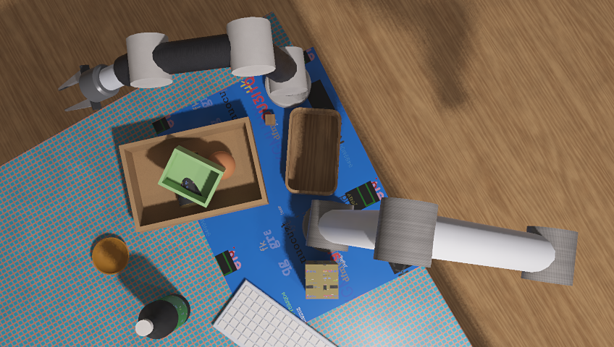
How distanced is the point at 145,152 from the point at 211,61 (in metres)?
0.43

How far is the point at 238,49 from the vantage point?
1.23 meters

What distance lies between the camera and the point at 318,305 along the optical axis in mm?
1583

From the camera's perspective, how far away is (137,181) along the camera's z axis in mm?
1598

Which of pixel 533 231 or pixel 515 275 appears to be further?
pixel 515 275

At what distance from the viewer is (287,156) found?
1562 millimetres

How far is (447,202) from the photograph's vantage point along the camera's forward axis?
2509 millimetres

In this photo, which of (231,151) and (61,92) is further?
(61,92)

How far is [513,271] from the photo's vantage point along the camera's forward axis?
2.49 meters

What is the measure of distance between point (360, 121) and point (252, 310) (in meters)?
1.14

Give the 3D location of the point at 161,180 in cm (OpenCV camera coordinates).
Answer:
(-31.7, 1.5, 149.1)

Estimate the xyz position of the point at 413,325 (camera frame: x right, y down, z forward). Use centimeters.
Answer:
(24.7, 35.3, 158.0)

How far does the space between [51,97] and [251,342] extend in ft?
4.75

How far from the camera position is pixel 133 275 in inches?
62.61

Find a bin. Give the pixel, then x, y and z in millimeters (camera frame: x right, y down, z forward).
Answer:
(192, 170), at (-257, -6, 1538)

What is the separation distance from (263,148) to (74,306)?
1.880 feet

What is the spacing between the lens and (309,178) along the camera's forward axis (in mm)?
1607

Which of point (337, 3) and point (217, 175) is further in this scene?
point (337, 3)
